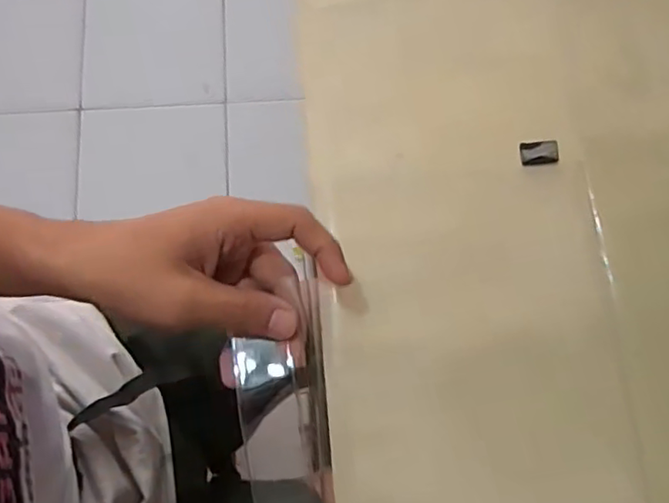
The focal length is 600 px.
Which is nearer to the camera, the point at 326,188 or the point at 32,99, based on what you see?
the point at 326,188

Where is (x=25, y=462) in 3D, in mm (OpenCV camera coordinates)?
(-161, 110, 313)

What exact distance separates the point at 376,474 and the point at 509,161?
0.200 m

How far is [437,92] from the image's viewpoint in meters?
0.381

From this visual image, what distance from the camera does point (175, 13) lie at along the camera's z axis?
1.463 meters

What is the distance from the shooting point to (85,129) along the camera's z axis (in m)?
1.353

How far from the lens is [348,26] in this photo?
396mm

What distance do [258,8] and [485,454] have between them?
1.314 m

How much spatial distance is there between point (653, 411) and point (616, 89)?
20.0cm

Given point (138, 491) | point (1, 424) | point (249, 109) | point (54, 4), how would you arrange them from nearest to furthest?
1. point (1, 424)
2. point (138, 491)
3. point (249, 109)
4. point (54, 4)

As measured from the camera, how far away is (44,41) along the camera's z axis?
1.561 metres

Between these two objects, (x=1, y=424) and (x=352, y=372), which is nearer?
(x=1, y=424)

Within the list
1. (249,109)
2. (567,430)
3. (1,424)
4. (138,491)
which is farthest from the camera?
(249,109)

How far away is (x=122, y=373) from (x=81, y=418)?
58 millimetres

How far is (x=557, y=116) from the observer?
375 mm

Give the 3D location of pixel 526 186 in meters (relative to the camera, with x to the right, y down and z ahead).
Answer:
(0.116, -0.039, 0.364)

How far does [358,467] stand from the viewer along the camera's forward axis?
337mm

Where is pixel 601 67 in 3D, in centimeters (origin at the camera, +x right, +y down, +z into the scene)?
(17.3, -11.9, 39.0)

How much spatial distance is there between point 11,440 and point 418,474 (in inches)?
8.43

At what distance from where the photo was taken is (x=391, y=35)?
39.3cm

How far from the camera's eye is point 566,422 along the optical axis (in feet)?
1.114

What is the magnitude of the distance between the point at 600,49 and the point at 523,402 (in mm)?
232
